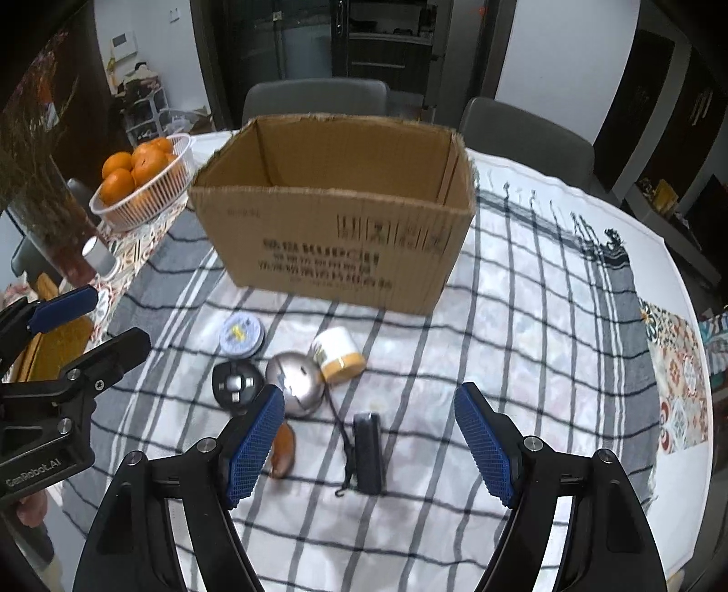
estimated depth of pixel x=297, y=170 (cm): 31.3
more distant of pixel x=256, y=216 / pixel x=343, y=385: pixel x=343, y=385
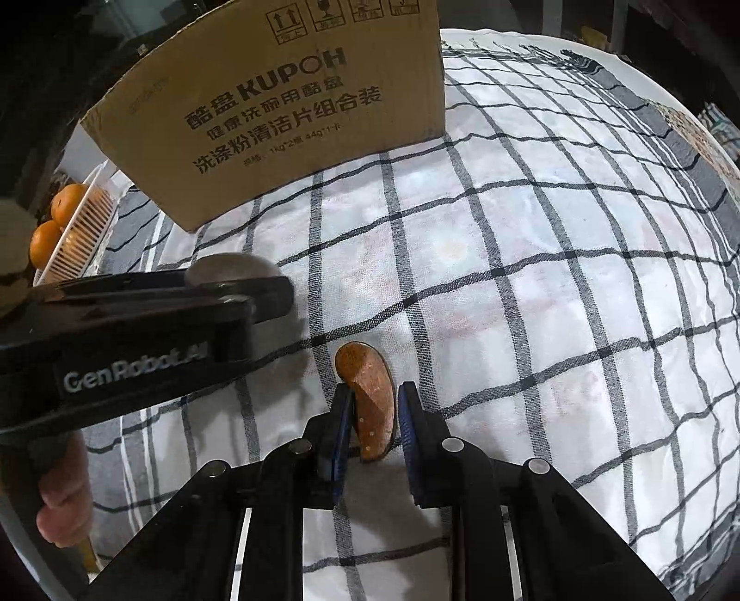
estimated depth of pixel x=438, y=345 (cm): 13.5
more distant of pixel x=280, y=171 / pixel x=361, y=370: pixel x=280, y=171
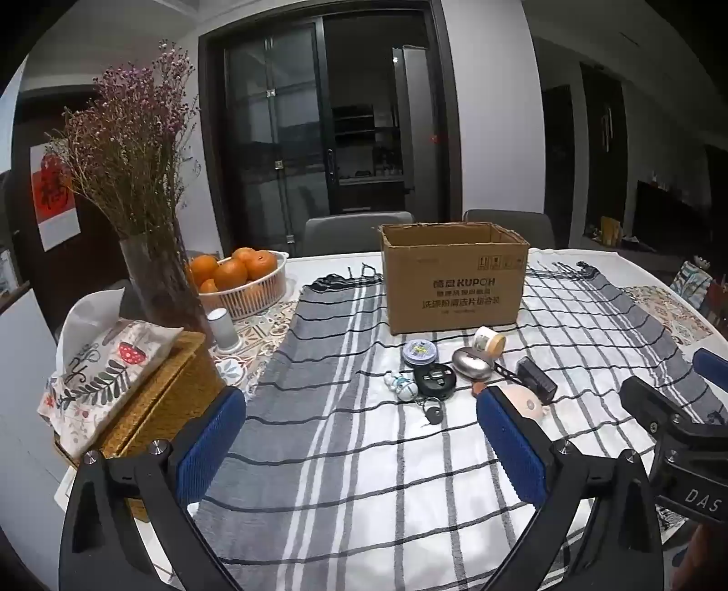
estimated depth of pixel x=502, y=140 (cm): 128.5
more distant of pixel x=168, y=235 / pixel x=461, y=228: pixel x=461, y=228
